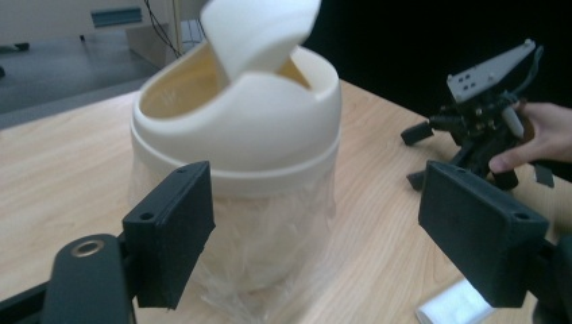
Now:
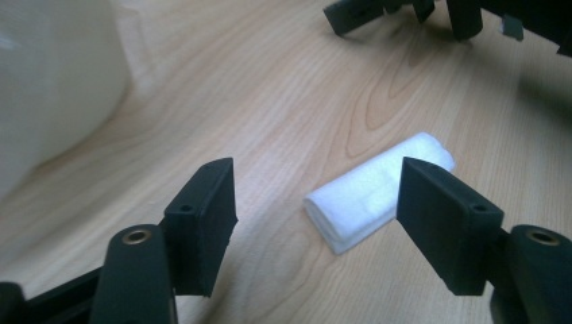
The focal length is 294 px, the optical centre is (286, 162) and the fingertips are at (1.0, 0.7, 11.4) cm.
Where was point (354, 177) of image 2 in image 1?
[444, 298]
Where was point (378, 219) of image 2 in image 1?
out of view
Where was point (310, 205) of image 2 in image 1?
[422, 315]
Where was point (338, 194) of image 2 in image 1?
[437, 309]
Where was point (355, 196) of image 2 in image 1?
[448, 311]
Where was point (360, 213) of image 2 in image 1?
[452, 322]
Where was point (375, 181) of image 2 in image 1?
[458, 302]
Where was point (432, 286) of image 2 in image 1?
out of view
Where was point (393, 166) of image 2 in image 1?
[467, 292]
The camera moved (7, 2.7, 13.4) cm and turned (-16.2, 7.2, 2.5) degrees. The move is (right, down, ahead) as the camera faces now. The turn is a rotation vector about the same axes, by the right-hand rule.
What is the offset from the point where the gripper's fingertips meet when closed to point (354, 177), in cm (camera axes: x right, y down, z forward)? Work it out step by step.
Same point in image 1: (444, 298)
Lens distortion: small, but the point shifts too little to triangulate reliably
Estimated depth ≈ 14.8 cm
Right of the camera = (x - centre x) · depth / focal length = (354 - 286) · 14.8 / 294 = 3.4 cm
Down from the camera = (y - centre y) · depth / focal length = (177 - 162) · 14.8 / 294 = 0.8 cm
From the fingertips = (right, down, depth) - fingertips = (3.4, 0.8, 14.8) - (1.0, 0.7, 11.4) = (2.4, 0.1, 3.4) cm
Would the fingertips close on that exact spot? no
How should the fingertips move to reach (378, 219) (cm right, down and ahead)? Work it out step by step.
Same point in image 1: out of view, so can't triangulate
Estimated depth ≈ 14.0 cm
Right of the camera = (x - centre x) · depth / focal length = (378 - 286) · 14.0 / 294 = 4.4 cm
Down from the camera = (y - centre y) · depth / focal length = (219 - 162) · 14.0 / 294 = 2.7 cm
From the fingertips = (right, down, depth) - fingertips = (4.4, 2.7, 14.0) - (1.0, 0.7, 11.4) = (3.4, 2.0, 2.6) cm
Would the fingertips close on that exact spot? no
